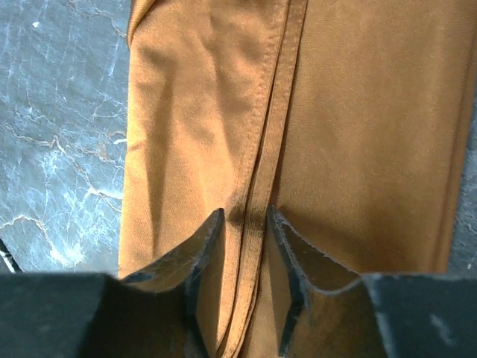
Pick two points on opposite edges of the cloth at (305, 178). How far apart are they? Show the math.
True size ≈ 15.7 cm
Endpoints: (124, 178), (460, 178)
Size in pixels = 460 − 124 = 336 px
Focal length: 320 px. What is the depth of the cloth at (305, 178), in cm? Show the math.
Distance = focal length × true size / size in pixels = 320 × 15.7 / 336 = 15.0 cm
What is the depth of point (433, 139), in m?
0.120
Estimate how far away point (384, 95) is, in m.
0.127
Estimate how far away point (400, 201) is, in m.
0.127
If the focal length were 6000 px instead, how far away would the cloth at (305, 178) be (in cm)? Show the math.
Distance = focal length × true size / size in pixels = 6000 × 15.7 / 336 = 280.4 cm
